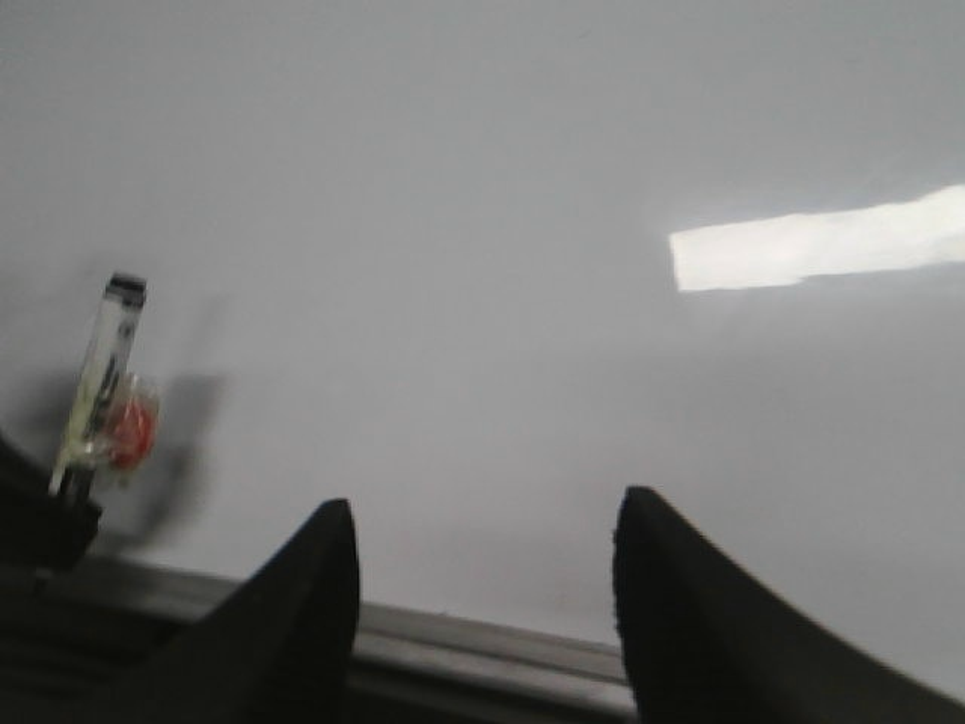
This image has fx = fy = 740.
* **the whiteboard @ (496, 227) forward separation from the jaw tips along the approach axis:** 21 cm.
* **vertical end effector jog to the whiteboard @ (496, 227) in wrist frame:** 1 cm up.
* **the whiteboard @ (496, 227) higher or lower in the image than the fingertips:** Higher.
